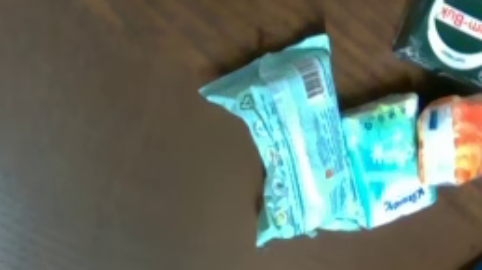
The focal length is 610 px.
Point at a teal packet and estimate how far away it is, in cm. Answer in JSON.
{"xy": [280, 92], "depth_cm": 34.8}
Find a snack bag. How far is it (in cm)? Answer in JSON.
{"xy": [462, 121], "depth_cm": 35.3}
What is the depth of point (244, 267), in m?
0.403
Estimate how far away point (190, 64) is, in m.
0.370
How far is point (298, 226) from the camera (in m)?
0.373
